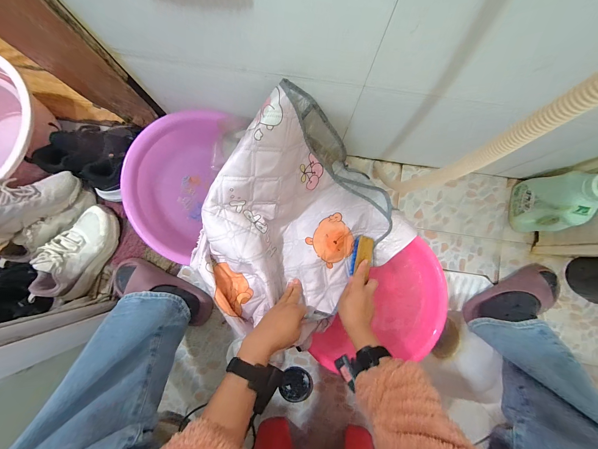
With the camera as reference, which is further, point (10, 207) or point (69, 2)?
point (10, 207)

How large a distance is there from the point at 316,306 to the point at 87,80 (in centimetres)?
64.9

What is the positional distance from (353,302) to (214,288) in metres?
0.285

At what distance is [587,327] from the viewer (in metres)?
0.683

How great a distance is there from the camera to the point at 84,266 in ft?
2.030

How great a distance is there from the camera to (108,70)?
1.458 feet

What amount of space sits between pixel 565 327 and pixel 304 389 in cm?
72.7

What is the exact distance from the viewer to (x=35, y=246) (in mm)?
594

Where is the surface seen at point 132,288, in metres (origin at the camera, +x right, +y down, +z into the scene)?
(-0.404, 0.154, 0.607)

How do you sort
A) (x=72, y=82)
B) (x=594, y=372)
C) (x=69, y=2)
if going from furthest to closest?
(x=594, y=372) > (x=72, y=82) > (x=69, y=2)

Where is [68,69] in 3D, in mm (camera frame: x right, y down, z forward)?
(-433, -292, 472)

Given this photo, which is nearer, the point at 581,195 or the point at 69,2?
the point at 69,2

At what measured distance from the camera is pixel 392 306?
653 mm

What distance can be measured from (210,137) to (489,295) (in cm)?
84.1

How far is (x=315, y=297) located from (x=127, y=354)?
0.355 metres

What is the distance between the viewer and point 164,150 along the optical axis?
590 mm

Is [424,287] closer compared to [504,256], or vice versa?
[424,287]

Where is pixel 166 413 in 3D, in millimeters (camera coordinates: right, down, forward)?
(-329, 470, 626)

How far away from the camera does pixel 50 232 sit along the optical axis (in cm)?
60.7

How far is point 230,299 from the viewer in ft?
1.831

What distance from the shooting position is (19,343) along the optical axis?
0.413m

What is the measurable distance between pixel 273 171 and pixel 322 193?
0.549 ft

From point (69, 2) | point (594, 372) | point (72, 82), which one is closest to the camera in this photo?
point (69, 2)
